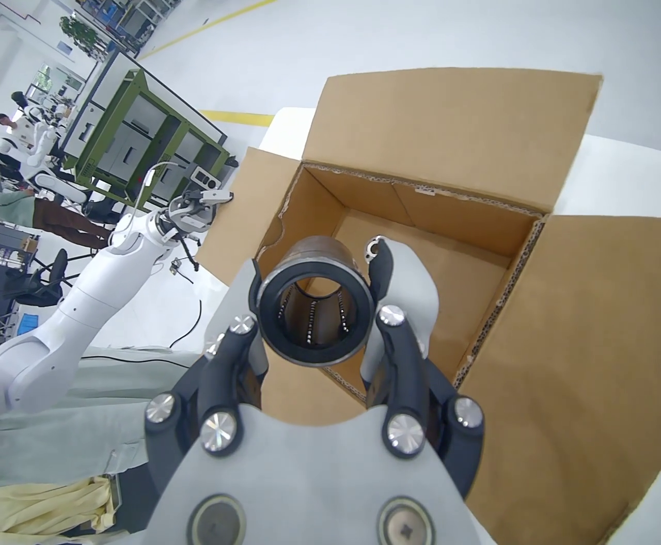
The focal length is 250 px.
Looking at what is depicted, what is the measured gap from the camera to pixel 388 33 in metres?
1.39

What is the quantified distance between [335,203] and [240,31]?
10.463 ft

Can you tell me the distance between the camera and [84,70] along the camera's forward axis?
3.74 m

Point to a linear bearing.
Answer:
[315,253]

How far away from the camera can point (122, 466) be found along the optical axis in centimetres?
60.9

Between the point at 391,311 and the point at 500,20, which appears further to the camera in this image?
the point at 500,20

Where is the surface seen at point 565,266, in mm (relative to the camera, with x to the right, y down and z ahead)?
(187, 0, 174)

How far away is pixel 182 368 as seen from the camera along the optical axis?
82.0cm

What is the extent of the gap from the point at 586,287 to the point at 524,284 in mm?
40

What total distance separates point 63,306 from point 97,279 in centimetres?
6.9

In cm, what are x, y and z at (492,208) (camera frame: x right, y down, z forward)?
(16.2, -5.4, 22.4)

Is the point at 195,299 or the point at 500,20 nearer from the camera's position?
the point at 500,20

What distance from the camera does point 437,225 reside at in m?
0.35

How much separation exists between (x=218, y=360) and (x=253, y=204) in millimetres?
362

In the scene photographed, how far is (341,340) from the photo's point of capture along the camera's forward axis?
0.348 ft

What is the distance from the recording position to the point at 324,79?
1615 millimetres

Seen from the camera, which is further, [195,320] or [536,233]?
[195,320]

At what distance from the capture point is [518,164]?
202 mm
